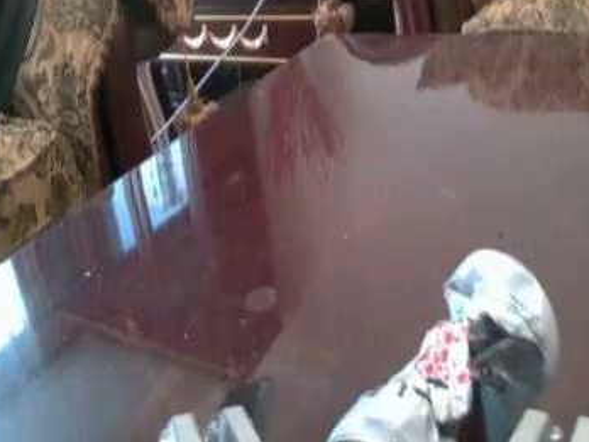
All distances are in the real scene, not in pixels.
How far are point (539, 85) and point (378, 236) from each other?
29.4cm

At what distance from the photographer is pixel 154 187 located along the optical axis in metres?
0.527

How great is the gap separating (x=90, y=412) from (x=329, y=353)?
0.133m

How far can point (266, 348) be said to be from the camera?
12.77 inches

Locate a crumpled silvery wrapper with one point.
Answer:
[444, 380]

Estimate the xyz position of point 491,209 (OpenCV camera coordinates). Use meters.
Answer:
(0.147, -0.007, 0.396)

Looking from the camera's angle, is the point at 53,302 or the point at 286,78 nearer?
the point at 53,302

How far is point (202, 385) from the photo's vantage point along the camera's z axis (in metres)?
0.311

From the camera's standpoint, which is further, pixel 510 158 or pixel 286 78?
pixel 286 78

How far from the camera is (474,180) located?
0.433 metres

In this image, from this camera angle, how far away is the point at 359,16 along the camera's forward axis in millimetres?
1334

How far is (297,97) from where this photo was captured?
66.1 centimetres

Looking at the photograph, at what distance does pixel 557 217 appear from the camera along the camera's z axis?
1.225 ft

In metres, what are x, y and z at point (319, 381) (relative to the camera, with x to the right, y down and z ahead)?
(0.014, 0.064, 0.295)

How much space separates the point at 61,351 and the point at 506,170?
34.3 cm

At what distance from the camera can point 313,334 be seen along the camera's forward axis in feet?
1.067

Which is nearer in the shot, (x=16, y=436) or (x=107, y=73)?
(x=16, y=436)

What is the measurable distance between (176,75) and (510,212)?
5.204ft
